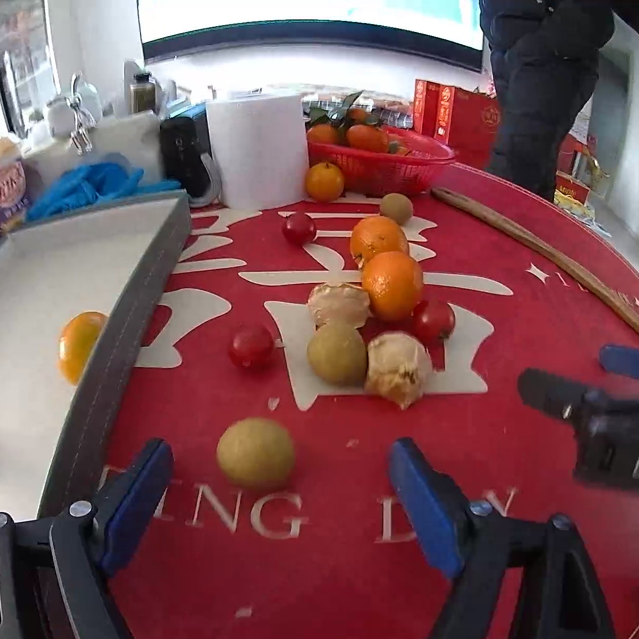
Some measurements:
Which half of a mirrored copy of this photo contains the part of the tray at (91,253), right or left?
=> right
Assuming x increases rightward, does the tray at (91,253) have a smaller x-coordinate than the image's centre pixel?
=> yes
